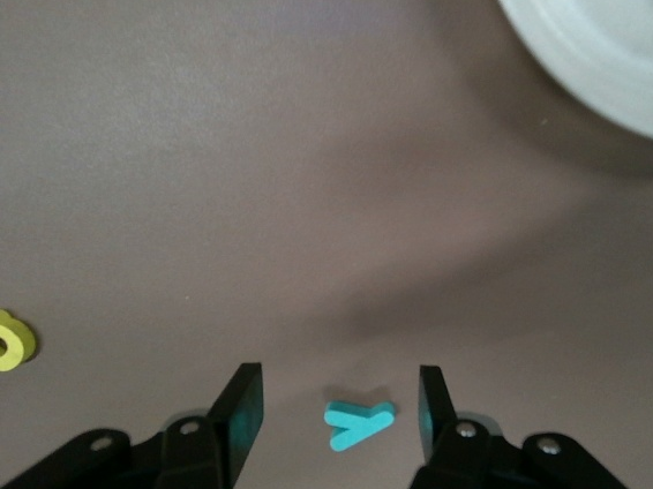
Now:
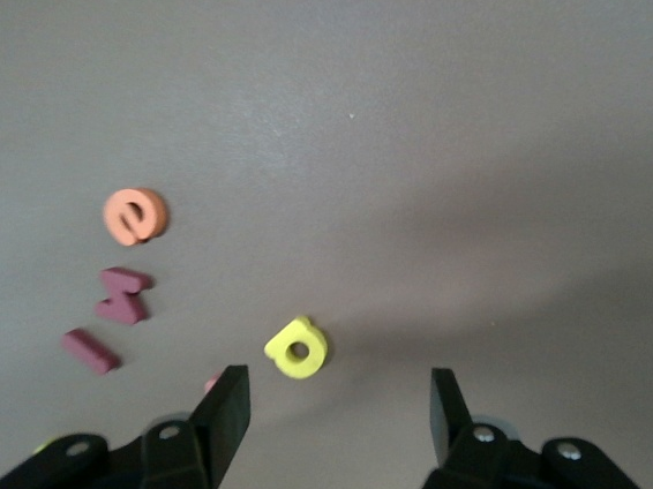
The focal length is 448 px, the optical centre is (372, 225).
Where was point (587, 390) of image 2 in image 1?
[289, 352]
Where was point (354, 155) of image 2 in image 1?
[8, 143]
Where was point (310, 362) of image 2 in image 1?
[11, 355]
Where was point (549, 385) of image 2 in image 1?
[253, 352]
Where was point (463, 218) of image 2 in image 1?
[133, 199]
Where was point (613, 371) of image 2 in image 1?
[308, 333]
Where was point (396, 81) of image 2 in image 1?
[29, 60]
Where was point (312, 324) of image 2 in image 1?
[12, 317]
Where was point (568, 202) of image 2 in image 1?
[230, 173]
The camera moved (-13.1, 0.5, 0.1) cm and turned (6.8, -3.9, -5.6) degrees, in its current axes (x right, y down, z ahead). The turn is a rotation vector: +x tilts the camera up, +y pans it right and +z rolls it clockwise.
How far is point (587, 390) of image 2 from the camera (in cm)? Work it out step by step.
Match in image 1: (289, 352)
Lens distortion: small
Corrected for the turn = (289, 352) rotated by (-6.8, 3.9, 5.6) degrees = (303, 402)
Shift in x = 303 - 587 = -284 px
Pixels from centre = 303 - 372 = -69 px
Depth = (focal length * move right - pixels from centre * move ahead) / shift = (448 * (-13.1) - (-69) * 0.1) / (-284) = (-5868.8 - (-6.9)) / (-284) = -5861.9 / (-284) = 20.6 cm
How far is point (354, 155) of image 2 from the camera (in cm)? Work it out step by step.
Match in image 1: (8, 143)
Lens distortion: small
Corrected for the turn = (8, 143) rotated by (-6.8, 3.9, 5.6) degrees = (68, 168)
Shift in x = 68 - 354 = -286 px
Pixels from centre = 68 - 372 = -304 px
Depth = (focal length * move right - pixels from centre * move ahead) / shift = (448 * (-13.1) - (-304) * 0.1) / (-286) = (-5868.8 - (-30.4)) / (-286) = -5838.4 / (-286) = 20.4 cm
